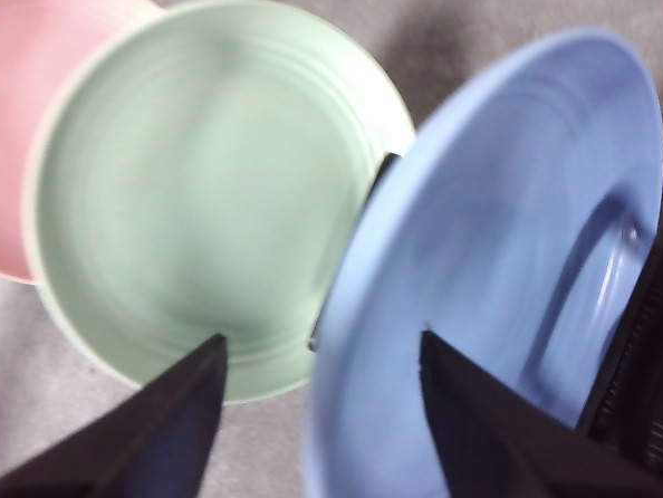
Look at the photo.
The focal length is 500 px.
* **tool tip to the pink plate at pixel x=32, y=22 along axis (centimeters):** 24.4
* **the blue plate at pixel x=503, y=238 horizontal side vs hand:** right
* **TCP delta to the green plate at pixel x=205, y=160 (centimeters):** left 6.2, up 0.9, forward 15.9
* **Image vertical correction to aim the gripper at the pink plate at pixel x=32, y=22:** up
